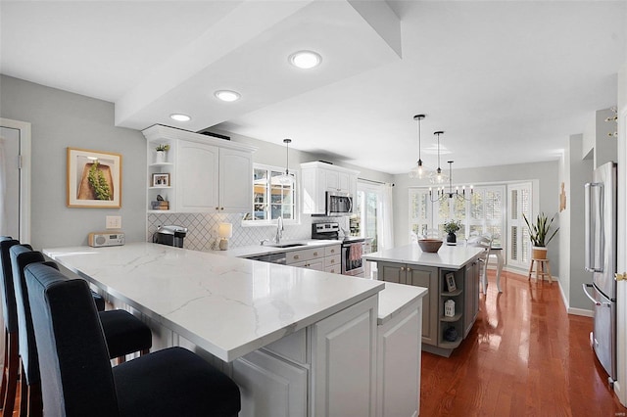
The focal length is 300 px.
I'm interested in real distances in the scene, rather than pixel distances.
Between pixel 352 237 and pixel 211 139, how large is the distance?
3.75 m

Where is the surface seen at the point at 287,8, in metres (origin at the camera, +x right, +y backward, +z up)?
(-0.11, -1.29, 0.85)

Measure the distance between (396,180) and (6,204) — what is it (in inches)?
295

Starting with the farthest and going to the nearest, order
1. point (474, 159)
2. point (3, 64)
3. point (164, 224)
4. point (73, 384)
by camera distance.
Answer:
point (474, 159) → point (164, 224) → point (3, 64) → point (73, 384)

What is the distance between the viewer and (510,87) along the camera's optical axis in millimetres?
2578

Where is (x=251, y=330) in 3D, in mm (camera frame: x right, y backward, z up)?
(-166, -811, -325)

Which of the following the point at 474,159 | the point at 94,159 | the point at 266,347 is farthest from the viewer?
the point at 474,159

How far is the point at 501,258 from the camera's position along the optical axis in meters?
4.96

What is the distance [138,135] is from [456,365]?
12.0ft

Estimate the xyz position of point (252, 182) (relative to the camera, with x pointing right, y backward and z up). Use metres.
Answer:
(-0.79, -3.92, 0.33)

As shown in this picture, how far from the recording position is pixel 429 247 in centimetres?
347

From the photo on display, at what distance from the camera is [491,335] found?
3.26 metres

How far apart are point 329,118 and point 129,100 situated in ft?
6.38

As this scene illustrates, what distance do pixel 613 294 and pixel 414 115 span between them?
7.30 feet

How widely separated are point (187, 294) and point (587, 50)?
109 inches

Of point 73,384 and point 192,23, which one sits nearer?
point 73,384

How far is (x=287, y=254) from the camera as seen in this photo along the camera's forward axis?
3.93 metres

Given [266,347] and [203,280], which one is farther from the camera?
[203,280]

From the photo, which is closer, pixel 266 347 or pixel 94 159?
pixel 266 347

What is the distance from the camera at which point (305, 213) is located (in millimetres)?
5145

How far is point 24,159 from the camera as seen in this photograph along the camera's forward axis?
2332 mm

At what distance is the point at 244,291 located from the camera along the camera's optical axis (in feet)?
4.01

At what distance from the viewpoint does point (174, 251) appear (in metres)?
2.38
